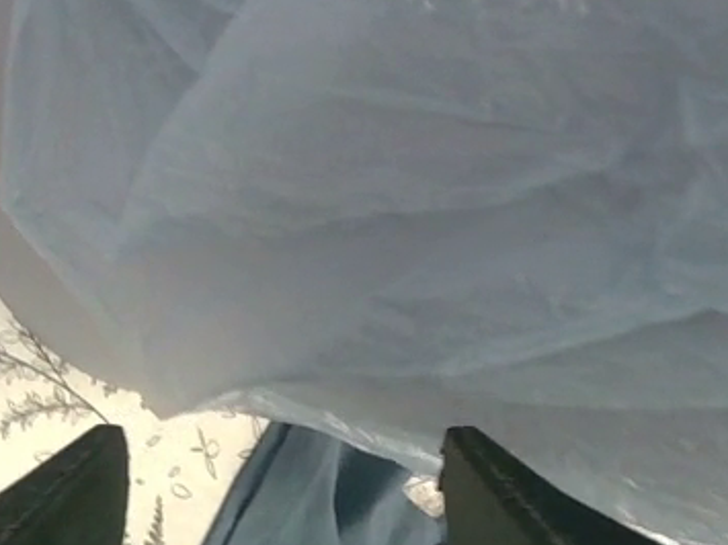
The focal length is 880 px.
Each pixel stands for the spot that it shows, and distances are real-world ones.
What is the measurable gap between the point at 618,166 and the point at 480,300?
0.026 meters

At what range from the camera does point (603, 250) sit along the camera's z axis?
109 mm

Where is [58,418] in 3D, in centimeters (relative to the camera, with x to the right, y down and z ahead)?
(-9.6, 4.6, 26.7)

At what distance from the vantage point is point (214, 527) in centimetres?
32.0

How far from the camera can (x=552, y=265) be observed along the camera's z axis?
114mm

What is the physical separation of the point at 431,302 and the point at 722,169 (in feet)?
0.140

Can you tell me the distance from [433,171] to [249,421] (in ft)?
0.785

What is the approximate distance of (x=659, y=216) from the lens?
0.344 feet

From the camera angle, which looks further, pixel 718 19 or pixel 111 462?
pixel 111 462

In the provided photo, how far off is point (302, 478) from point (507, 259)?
243 millimetres

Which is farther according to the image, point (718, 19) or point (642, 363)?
point (642, 363)

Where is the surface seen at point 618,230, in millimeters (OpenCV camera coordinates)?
(30, -5, 108)

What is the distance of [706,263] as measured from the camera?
10.3 cm

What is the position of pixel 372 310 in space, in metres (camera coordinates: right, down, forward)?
(0.001, 0.006, 0.132)

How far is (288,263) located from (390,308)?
0.020 meters

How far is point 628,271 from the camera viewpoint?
0.108 meters

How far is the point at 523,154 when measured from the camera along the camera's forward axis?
0.111 m

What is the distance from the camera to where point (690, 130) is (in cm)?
10.0

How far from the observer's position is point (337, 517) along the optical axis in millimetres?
362

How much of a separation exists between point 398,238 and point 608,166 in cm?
3.2
